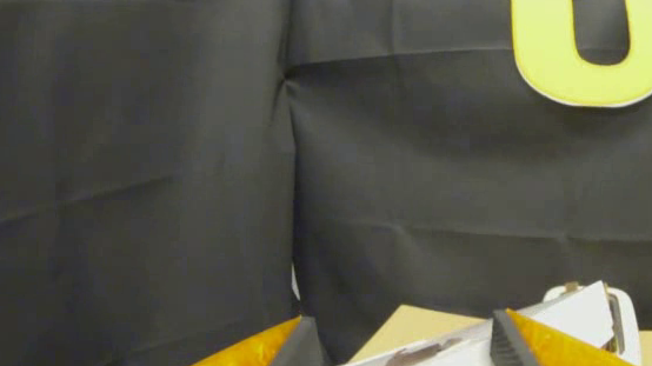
Which is nearest the camera out of pixel <537, 50> and pixel <234, 110>? Reply in plain English. Of pixel <537, 50> and pixel <234, 110>, the one in front from the camera's view is pixel <537, 50>.
Does pixel <618, 252> fall at a range of less than 100cm from the camera? Answer yes or no. Yes
How far is pixel <376, 168> from where the picture was taken? Reply in plain English. The camera sees pixel <376, 168> at a depth of 86cm.
What's the 3D distance pixel <333, 25> to pixel <217, 283>? Reply in plain English. The vector from pixel <333, 25> to pixel <217, 283> has a length of 78cm.
